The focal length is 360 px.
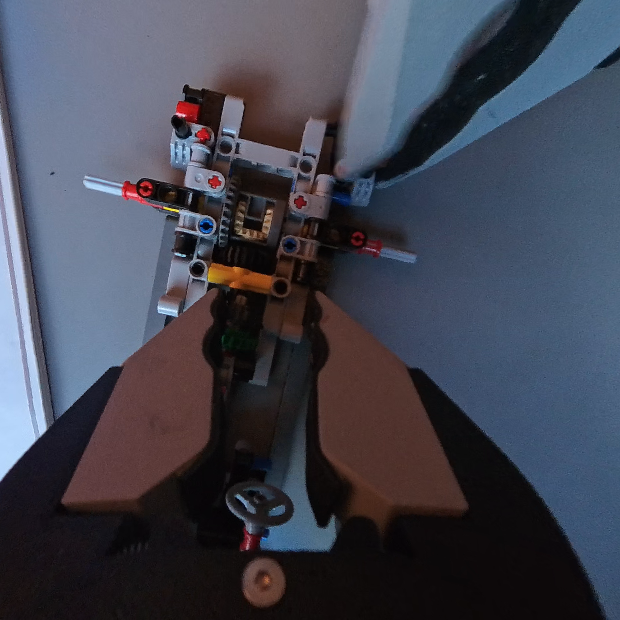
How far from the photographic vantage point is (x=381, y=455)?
72 millimetres

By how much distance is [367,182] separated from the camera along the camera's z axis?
0.143 m

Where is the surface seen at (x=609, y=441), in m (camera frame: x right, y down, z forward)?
(0.132, 0.059, 0.177)

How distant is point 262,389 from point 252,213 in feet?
0.250

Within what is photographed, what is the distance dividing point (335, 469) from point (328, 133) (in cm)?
12.8

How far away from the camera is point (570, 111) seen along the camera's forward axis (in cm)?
17.0

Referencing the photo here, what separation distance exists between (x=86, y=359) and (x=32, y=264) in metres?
0.050

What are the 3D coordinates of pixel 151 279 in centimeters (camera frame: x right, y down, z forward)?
(-7.2, -1.3, 15.8)

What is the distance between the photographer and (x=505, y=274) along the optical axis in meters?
0.171

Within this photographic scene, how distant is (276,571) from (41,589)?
1.34 inches

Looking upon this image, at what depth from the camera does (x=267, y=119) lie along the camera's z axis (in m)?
0.160

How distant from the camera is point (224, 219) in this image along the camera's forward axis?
13.2 cm

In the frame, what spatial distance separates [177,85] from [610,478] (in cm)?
25.9

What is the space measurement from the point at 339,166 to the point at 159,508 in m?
0.120

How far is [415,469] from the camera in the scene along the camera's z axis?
0.230 feet

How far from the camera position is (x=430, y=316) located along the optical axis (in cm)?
16.9

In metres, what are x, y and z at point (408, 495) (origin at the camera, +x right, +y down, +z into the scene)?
(0.017, 0.033, 0.066)

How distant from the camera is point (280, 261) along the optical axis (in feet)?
0.461
